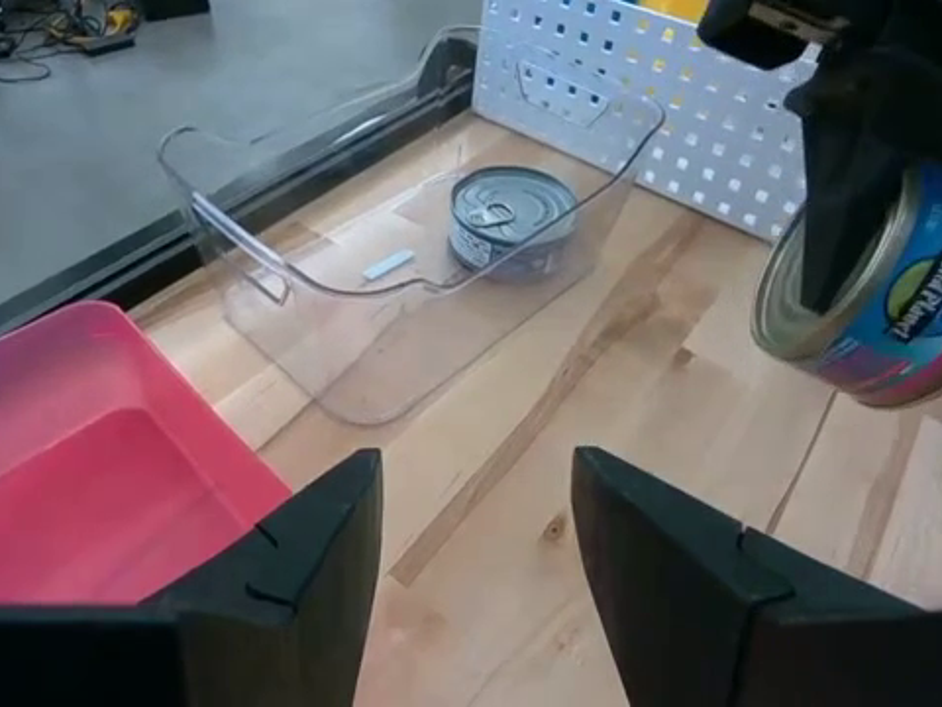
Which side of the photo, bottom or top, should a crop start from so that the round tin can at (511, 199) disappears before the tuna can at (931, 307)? Top.
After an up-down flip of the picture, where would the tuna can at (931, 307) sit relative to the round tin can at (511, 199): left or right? Right.
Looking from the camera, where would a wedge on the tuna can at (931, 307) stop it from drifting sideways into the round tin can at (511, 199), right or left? Left.
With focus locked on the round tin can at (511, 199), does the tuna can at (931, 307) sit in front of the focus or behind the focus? In front of the focus.
